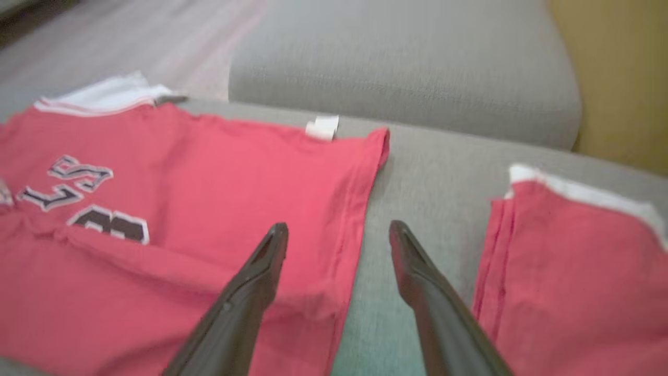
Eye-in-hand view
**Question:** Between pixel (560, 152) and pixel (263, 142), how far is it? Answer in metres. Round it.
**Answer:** About 0.31 meters

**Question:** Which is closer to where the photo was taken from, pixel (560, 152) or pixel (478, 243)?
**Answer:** Pixel (478, 243)

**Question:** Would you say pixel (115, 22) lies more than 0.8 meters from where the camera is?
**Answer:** Yes

